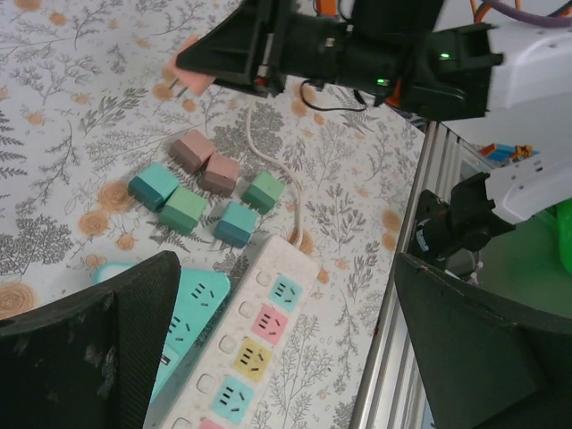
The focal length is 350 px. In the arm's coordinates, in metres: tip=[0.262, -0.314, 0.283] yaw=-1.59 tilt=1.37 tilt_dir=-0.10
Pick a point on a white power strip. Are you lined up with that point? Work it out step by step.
White power strip: pixel (260, 332)
Going straight down, the gripper lands at: (192, 338)
Error right in the picture ≈ 0.072 m
Error up in the picture ≈ 0.011 m
Picture right, in the arm's axes = (cos(yaw), sin(yaw)) = (cos(-1.59), sin(-1.59)) = (-0.019, -1.000)
Picture up, in the arm's axes = (-sin(yaw), cos(yaw)) = (1.000, -0.019)
Move = error right × picture right + error up × picture up = 0.072 × (-0.019, -1.000) + 0.011 × (1.000, -0.019) = (0.010, -0.072) m
Goal = tip + move = (0.262, -0.314) + (0.010, -0.072) = (0.272, -0.386) m
Length of the move = √(0.010² + (-0.072)²) = 0.073 m
Lined up (within 0.02 m)? 0.073 ≥ 0.02, so no
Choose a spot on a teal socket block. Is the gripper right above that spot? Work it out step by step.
Teal socket block: pixel (192, 308)
Going straight down, the gripper lands at: (192, 338)
Error right in the picture ≈ -0.005 m
Error up in the picture ≈ 0.028 m
Picture right, in the arm's axes = (cos(yaw), sin(yaw)) = (cos(-1.59), sin(-1.59)) = (-0.019, -1.000)
Picture up, in the arm's axes = (-sin(yaw), cos(yaw)) = (1.000, -0.019)
Move = error right × picture right + error up × picture up = -0.005 × (-0.019, -1.000) + 0.028 × (1.000, -0.019) = (0.028, 0.004) m
Goal = tip + move = (0.262, -0.314) + (0.028, 0.004) = (0.290, -0.310) m
Length of the move = √(0.028² + 0.004²) = 0.028 m
Lined up (within 0.02 m)? 0.028 ≥ 0.02, so no
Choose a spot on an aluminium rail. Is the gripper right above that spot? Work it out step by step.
Aluminium rail: pixel (393, 340)
Going straight down, the gripper lands at: (192, 338)
Error right in the picture ≈ 0.280 m
Error up in the picture ≈ 0.020 m
Picture right, in the arm's axes = (cos(yaw), sin(yaw)) = (cos(-1.59), sin(-1.59)) = (-0.019, -1.000)
Picture up, in the arm's axes = (-sin(yaw), cos(yaw)) = (1.000, -0.019)
Move = error right × picture right + error up × picture up = 0.280 × (-0.019, -1.000) + 0.020 × (1.000, -0.019) = (0.015, -0.280) m
Goal = tip + move = (0.262, -0.314) + (0.015, -0.280) = (0.277, -0.594) m
Length of the move = √(0.015² + (-0.280)²) = 0.280 m
Lined up (within 0.02 m)? 0.280 ≥ 0.02, so no
